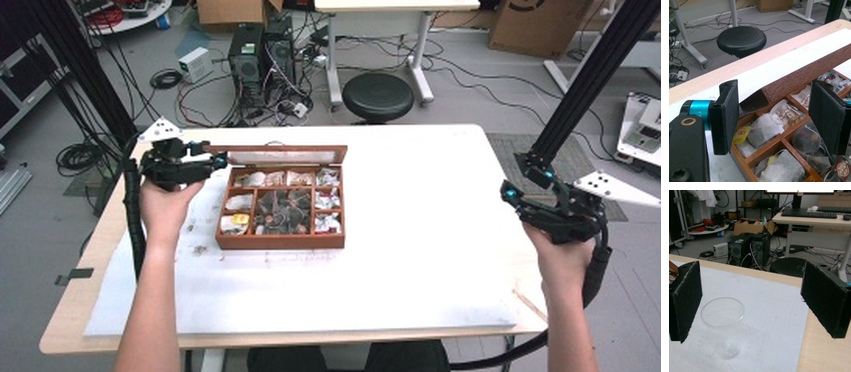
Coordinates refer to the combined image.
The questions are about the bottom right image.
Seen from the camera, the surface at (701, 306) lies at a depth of 399 mm.
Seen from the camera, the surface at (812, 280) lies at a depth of 104 mm.
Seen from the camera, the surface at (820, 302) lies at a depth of 97 mm.
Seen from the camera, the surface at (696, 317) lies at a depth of 370 mm.
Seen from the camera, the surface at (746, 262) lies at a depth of 1893 mm.
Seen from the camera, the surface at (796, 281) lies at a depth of 542 mm.
